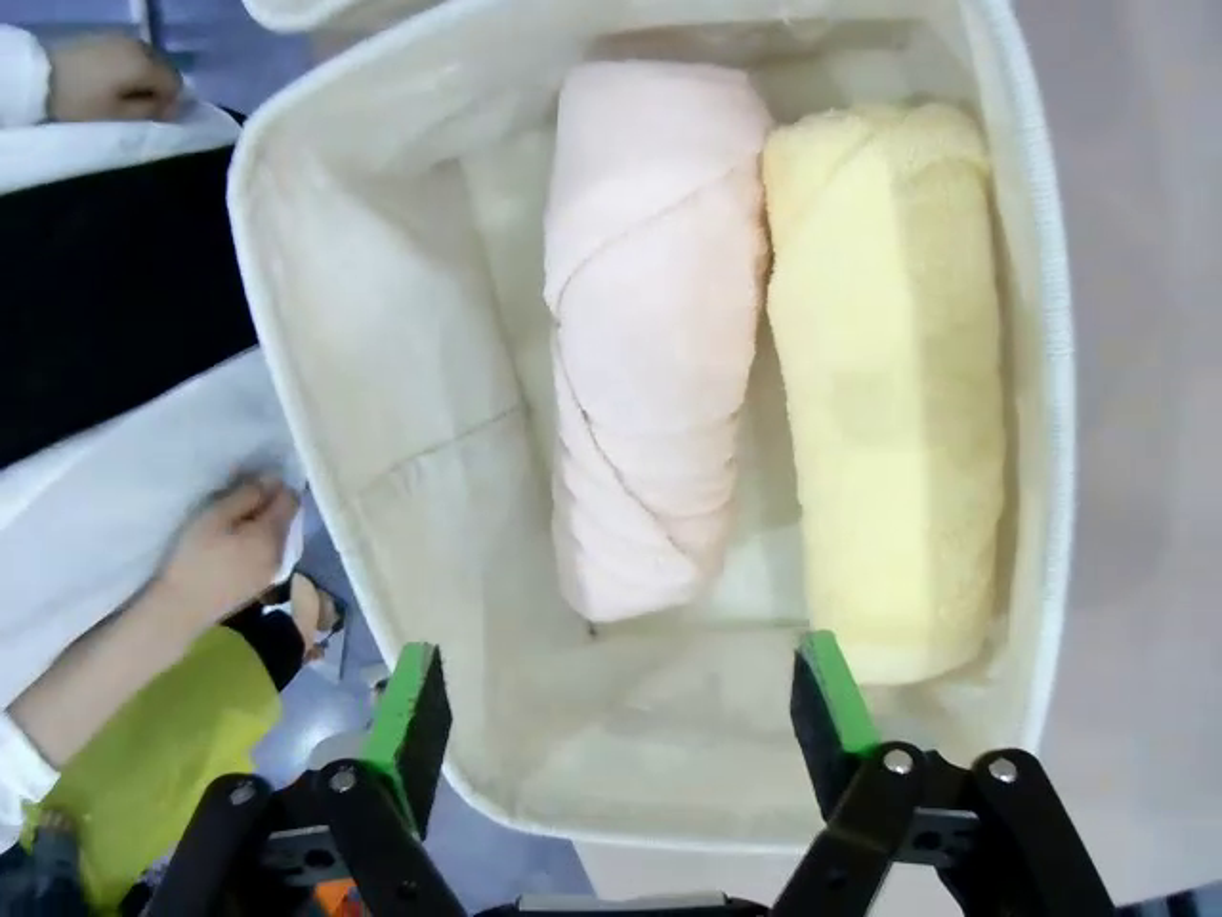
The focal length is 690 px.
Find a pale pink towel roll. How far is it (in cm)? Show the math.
Location: (638, 325)
Endpoints: (557, 339), (755, 347)
Size in the image = sqrt((755 - 557)**2 + (347 - 339)**2) = 198 px
Actual size ~ 7.0 cm
Depth = focal length * actual size / size in the image = 690 * 7.0 / 198 = 24.4 cm
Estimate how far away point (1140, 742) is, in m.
0.299
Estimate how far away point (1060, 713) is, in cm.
31.0
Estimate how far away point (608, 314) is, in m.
0.229
